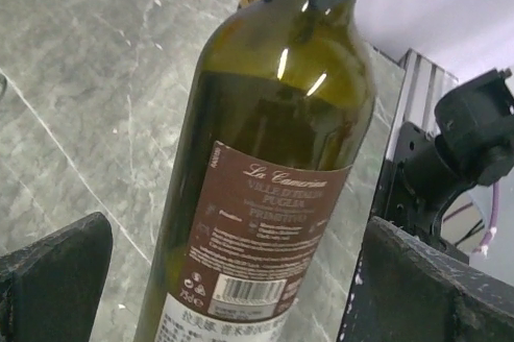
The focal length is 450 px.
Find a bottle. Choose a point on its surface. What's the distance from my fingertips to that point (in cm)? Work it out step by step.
Where the fingertips would meet: pixel (235, 225), depth ~ 14.9 cm
Bottle: pixel (278, 115), depth ~ 15.5 cm
Forward = object depth - fingertip depth = 15.5 - 14.9 = 0.6 cm
Right of the fingertips ~ 1.5 cm
Down from the fingertips ~ -3.7 cm
Straight-line distance = sqrt(forward**2 + right**2 + down**2) = sqrt(0.6**2 + 1.5**2 + (-3.7)**2) = 4.0 cm
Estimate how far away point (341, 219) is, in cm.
44.5
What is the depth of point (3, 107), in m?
0.359
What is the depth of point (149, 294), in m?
0.211
